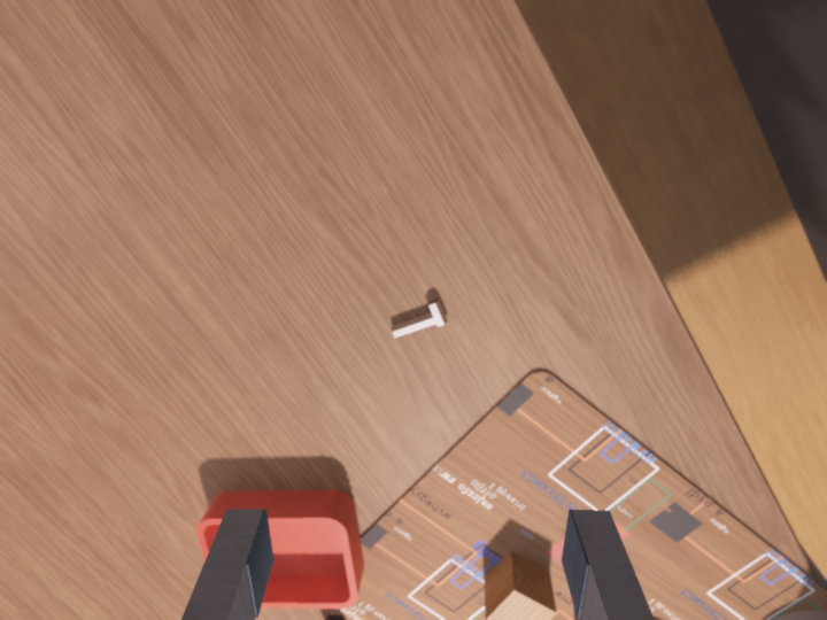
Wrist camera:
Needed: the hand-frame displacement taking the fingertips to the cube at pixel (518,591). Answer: 7.4 centimetres right, 24.0 centimetres down and 17.4 centimetres forward
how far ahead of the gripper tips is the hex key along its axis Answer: 22.2 centimetres
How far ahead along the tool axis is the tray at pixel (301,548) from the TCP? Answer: 22.1 centimetres
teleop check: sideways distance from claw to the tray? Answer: 9.2 centimetres left
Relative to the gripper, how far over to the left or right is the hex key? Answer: 0.4 centimetres right
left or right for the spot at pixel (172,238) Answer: left
